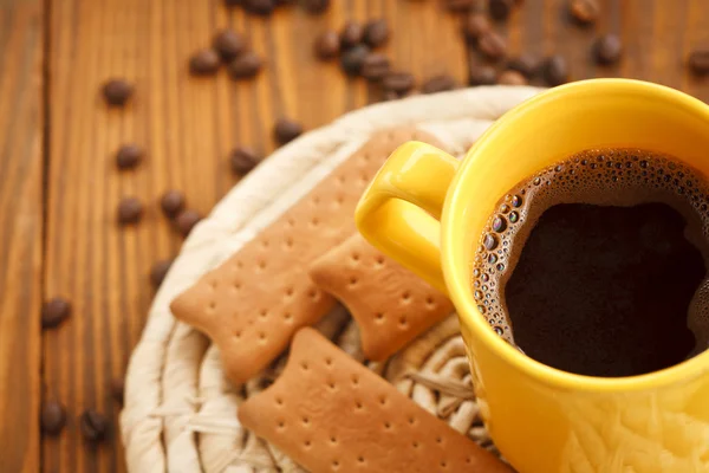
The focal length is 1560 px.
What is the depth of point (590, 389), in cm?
38.1
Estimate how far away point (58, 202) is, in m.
0.62
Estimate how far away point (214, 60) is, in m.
0.63
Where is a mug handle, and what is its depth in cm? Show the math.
Location: (409, 208)
Edges: (407, 267), (411, 141)
Span in pixels = sqrt((411 - 407)^2 + (267 - 141)^2) = 126 px
Physical span: about 3.5 cm
Depth = focal length * physical span / span in pixels = 1560 * 3.5 / 126 = 43.3 cm
